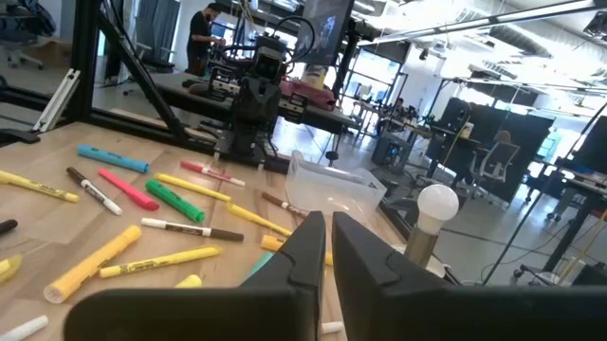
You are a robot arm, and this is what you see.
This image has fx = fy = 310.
### If the yellow marker seen at (62, 288) and the yellow highlighter seen at (203, 252) swapped places, which way would the yellow marker seen at (62, 288) have to move across the image, left or right?
right

### Wedging a spacer between the yellow highlighter seen at (203, 252) and the yellow marker seen at (62, 288), should it be placed just right or left of the yellow highlighter seen at (203, 252) in the image?
left

### A laser rangefinder at the camera fires one pulse that strikes both the yellow highlighter seen at (203, 252) and the yellow marker seen at (62, 288). Does the reflection off the yellow highlighter seen at (203, 252) come back earlier?
no

